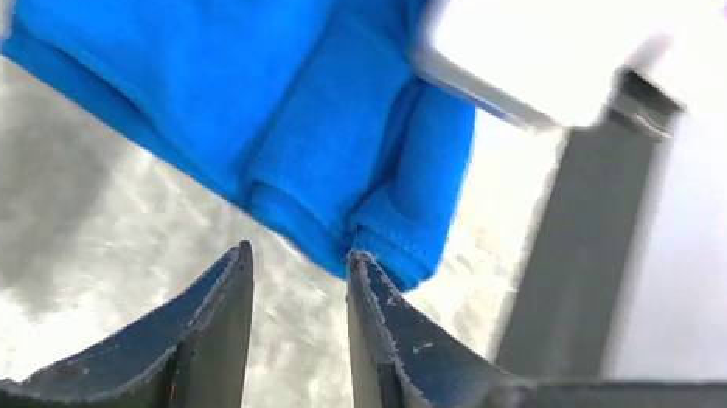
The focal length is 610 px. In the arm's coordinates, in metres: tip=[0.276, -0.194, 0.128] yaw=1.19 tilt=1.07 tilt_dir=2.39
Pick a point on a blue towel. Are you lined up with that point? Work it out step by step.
Blue towel: pixel (204, 2)
Where the gripper would land if lowered straight down: (148, 250)
Gap right in the image ≈ 0.018 m
Gap up in the image ≈ 0.105 m
Image right, in the arm's axes = (cos(yaw), sin(yaw)) = (cos(1.19), sin(1.19)) = (0.372, 0.928)
Image up, in the arm's axes = (-sin(yaw), cos(yaw)) = (-0.928, 0.372)
Move = gap right * image right + gap up * image up = 0.018 * (0.372, 0.928) + 0.105 * (-0.928, 0.372) = (-0.091, 0.056) m
New position = tip + move = (0.276, -0.194) + (-0.091, 0.056) = (0.185, -0.138) m
Distance to move = sqrt((-0.091)^2 + 0.056^2) = 0.107 m
Lined up (within 0.02 m)? 0.107 >= 0.02, so no
